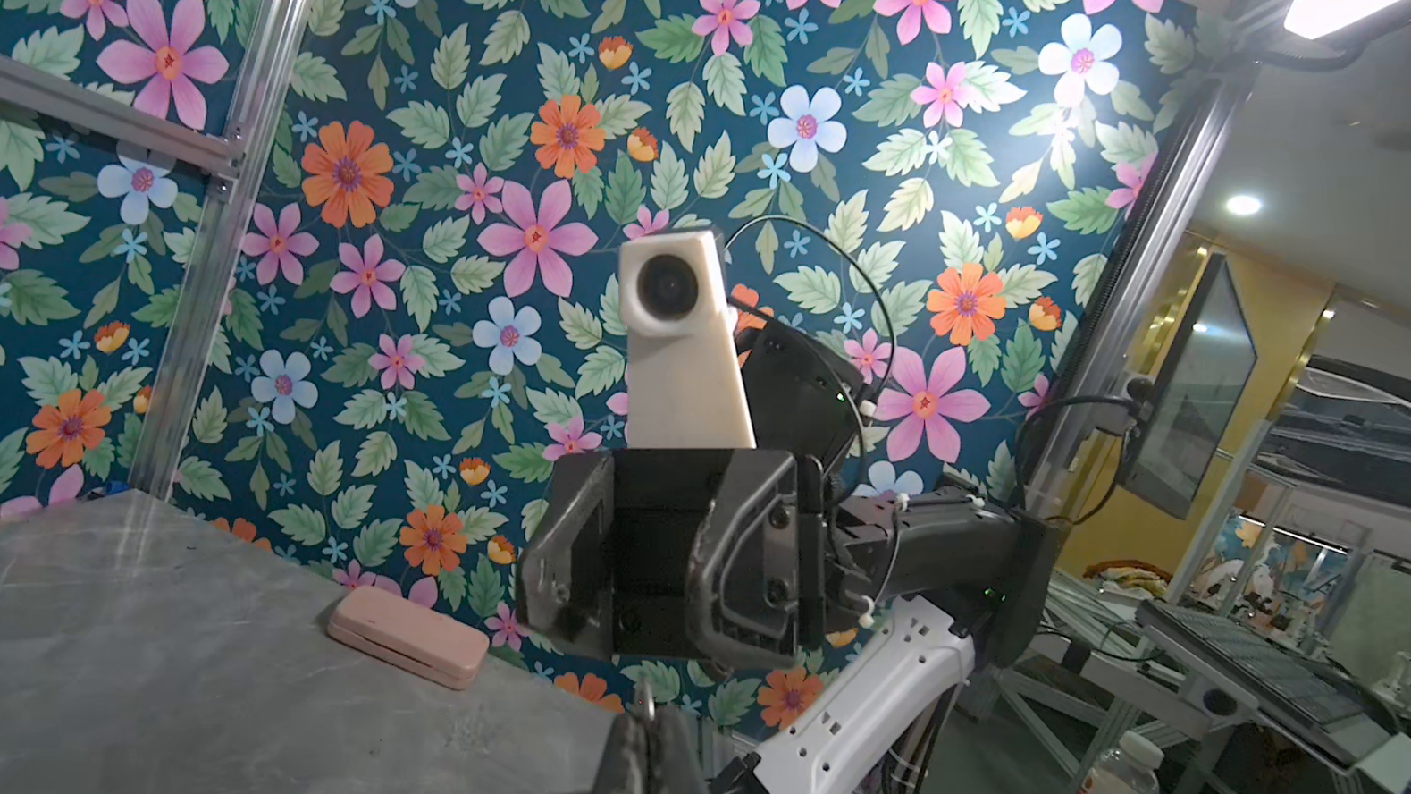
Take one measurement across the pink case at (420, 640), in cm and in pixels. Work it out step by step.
Real size: about 16.4 cm
Opposite edges: (338, 605), (480, 666)
Apparent size = sqrt((480 - 338)^2 + (666 - 605)^2) = 155 px
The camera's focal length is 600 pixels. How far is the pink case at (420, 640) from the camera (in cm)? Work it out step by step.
Depth = focal length * real size / apparent size = 600 * 16.4 / 155 = 63.5 cm
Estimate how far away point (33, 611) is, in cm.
52.2
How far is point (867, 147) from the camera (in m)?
0.686
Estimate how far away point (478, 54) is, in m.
0.713
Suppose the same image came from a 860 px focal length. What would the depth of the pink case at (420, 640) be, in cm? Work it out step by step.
Depth = focal length * real size / apparent size = 860 * 16.4 / 155 = 91.0 cm
